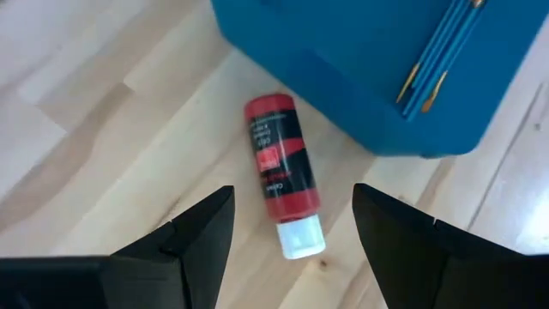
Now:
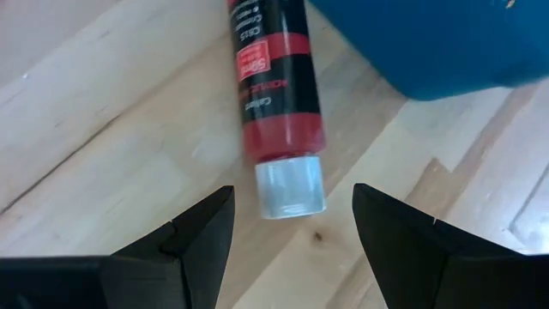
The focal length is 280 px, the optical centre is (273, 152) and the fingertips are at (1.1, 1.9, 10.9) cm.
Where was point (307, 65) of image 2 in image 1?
[302, 155]
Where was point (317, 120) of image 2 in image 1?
[313, 192]
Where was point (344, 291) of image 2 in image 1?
[345, 301]
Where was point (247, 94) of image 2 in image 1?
[266, 180]
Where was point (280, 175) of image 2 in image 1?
[293, 230]
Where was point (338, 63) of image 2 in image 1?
[324, 137]
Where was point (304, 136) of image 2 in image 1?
[305, 205]
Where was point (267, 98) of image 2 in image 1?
[280, 183]
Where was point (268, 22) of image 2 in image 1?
[274, 135]
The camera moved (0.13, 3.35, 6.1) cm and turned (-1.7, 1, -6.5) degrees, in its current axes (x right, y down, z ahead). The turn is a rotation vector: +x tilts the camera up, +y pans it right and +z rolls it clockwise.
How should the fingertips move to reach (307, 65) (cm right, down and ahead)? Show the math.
Same point in image 1: (302, 155)
Lens distortion: small
Corrected for the turn = (302, 155) rotated by (1.7, -1, 6.5) degrees = (297, 150)
Disparity in y = 150 − 65 = 85 px
Pixels from centre = 150 − 152 = -2 px
Depth = (focal length × move down − pixels from centre × move ahead) ÷ disparity = (280 × 3.35 − (-2) × 6.1) ÷ 85 = (938 − (-12.2)) ÷ 85 = 950.2 ÷ 85 = 11.2 cm
Right of the camera = (x − centre x) × depth ÷ focal length = (307 − 273) × 11.2 ÷ 280 = 1.4 cm
Down from the camera = (y − centre y) × depth ÷ focal length = (65 − 152) × 11.2 ÷ 280 = -3.5 cm
Offset = (right, down, depth) − fingertips = (1.4, -3.5, 11.2) − (1.1, 1.9, 10.9) = (0.3, -5.4, 0.3) cm
If I closed now, would that point be between the fingertips? no
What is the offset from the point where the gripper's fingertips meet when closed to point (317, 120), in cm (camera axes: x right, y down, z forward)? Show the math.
Same point in image 1: (313, 192)
Lens distortion: small
Corrected for the turn = (313, 192) rotated by (1.7, -1, 6.5) degrees = (304, 187)
Disparity in y = 187 − 120 = 67 px
Pixels from centre = 187 − 152 = 35 px
Depth = (focal length × move down − pixels from centre × move ahead) ÷ disparity = (280 × 3.35 − 35 × 6.1) ÷ 67 = (938 − 213.5) ÷ 67 = 724.5 ÷ 67 = 10.8 cm
Right of the camera = (x − centre x) × depth ÷ focal length = (317 − 273) × 10.8 ÷ 280 = 1.7 cm
Down from the camera = (y − centre y) × depth ÷ focal length = (120 − 152) × 10.8 ÷ 280 = -1.2 cm
Offset = (right, down, depth) − fingertips = (1.7, -1.2, 10.8) − (1.1, 1.9, 10.9) = (0.6, -3.1, -0.1) cm
If I closed now, would that point be between the fingertips? no
